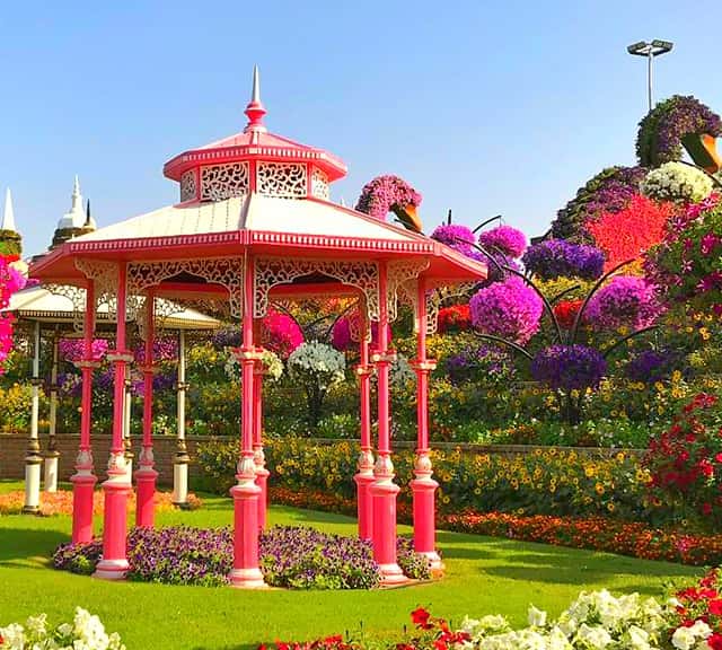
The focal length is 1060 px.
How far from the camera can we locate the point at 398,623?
7.76 metres

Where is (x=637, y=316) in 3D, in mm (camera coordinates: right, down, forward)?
(4873, -149, 18703)

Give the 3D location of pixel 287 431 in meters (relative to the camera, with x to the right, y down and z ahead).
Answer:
(-1.40, 2.03, 20.20)

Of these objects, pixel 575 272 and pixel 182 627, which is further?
pixel 575 272

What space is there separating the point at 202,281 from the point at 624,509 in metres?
5.83

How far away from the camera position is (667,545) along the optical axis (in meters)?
11.5

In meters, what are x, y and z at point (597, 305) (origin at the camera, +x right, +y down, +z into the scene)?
(4.23, -0.35, 19.03)

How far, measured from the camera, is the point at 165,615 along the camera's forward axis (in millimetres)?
8039

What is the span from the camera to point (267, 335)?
62.4 ft

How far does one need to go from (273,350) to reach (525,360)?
4.94 metres

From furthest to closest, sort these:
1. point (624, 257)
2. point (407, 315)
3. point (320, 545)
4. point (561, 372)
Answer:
point (624, 257) → point (407, 315) → point (561, 372) → point (320, 545)

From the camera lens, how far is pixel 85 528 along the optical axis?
11.1 metres

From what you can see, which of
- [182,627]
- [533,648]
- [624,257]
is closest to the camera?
[533,648]

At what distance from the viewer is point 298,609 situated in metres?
8.23

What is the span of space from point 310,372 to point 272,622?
40.9 ft

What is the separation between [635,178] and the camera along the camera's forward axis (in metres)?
35.8

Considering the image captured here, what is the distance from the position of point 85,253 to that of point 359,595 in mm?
4023

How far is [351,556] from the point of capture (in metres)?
9.83

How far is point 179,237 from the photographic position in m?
9.56

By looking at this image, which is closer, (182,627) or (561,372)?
(182,627)

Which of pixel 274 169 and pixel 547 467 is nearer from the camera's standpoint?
pixel 274 169

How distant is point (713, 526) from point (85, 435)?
6680 millimetres

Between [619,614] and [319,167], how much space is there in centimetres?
644
